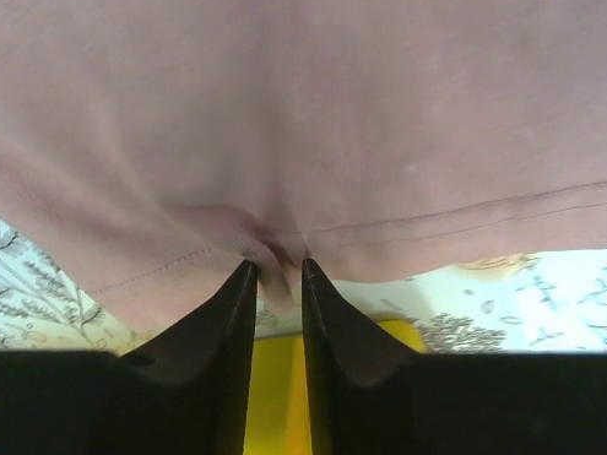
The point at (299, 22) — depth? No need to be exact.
Around 0.10 metres.

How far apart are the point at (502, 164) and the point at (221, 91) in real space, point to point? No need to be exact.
approx 0.07 metres

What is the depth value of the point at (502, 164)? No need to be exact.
Roughly 0.12 metres from the viewpoint.

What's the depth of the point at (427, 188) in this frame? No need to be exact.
The point at (427, 188) sits about 0.13 metres away.

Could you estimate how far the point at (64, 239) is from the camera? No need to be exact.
Approximately 0.16 metres.

